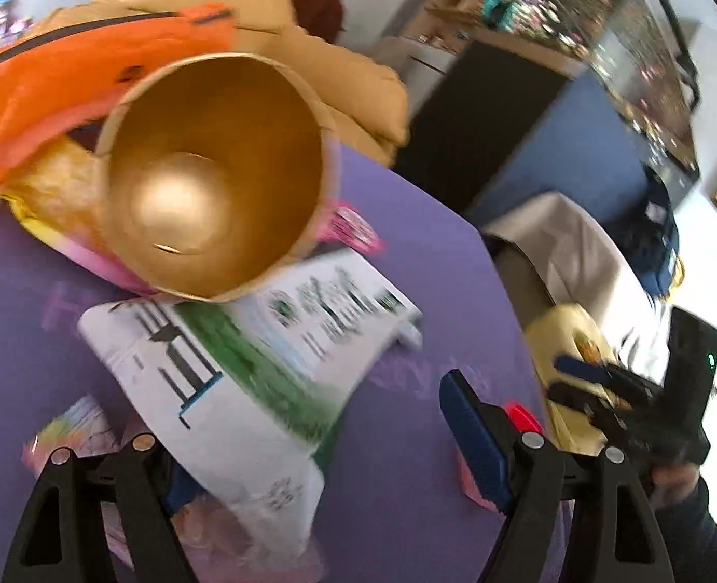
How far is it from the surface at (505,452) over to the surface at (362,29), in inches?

about 170.8 in

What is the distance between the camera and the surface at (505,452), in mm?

about 69 mm

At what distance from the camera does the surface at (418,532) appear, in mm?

about 126 mm

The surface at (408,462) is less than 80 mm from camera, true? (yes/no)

no

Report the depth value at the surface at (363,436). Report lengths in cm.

about 14.6 cm

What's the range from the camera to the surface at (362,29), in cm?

about 293.9 cm

